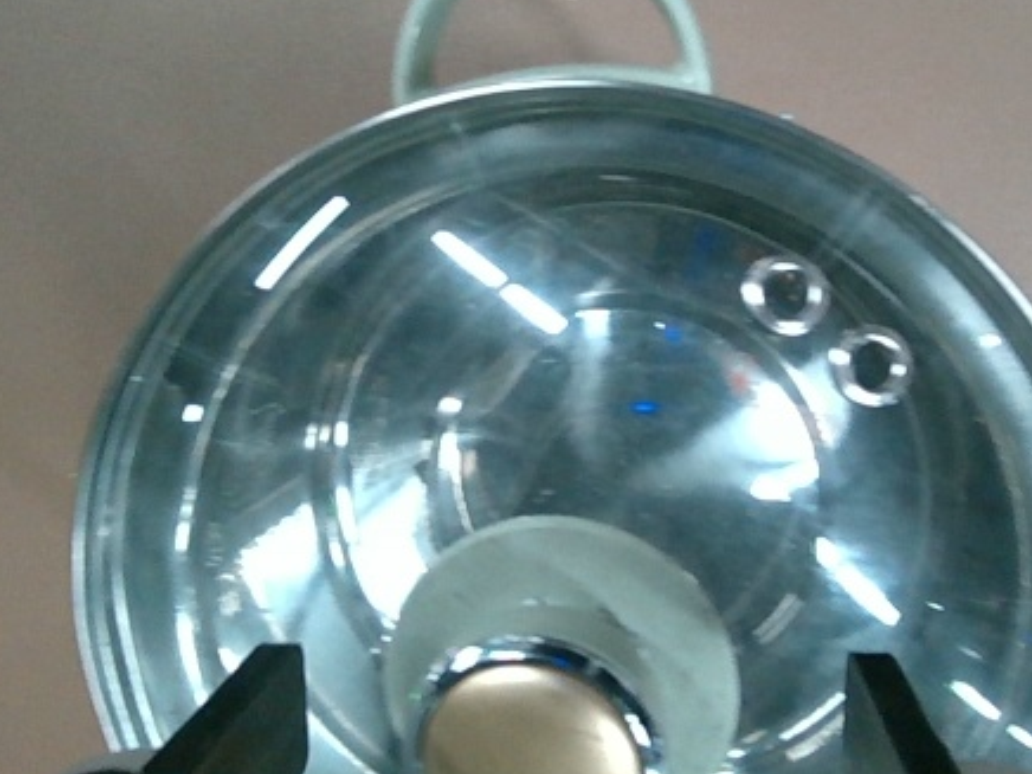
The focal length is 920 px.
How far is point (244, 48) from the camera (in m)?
0.328
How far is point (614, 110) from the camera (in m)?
0.192
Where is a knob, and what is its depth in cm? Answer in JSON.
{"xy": [538, 768], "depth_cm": 14.4}
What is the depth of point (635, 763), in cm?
14.4
